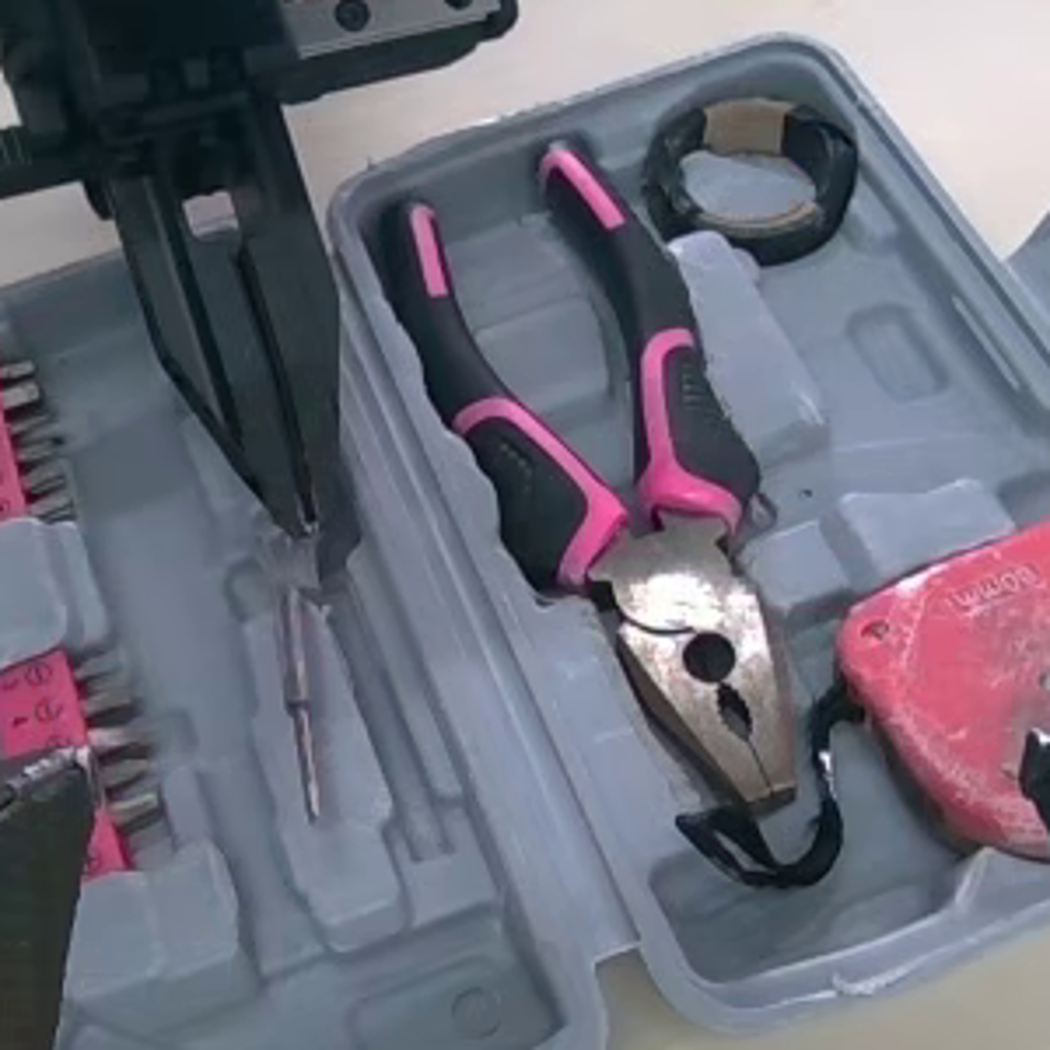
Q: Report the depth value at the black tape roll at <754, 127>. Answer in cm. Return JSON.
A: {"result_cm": 29.8}
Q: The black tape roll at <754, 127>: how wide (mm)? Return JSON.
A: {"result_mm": 43}
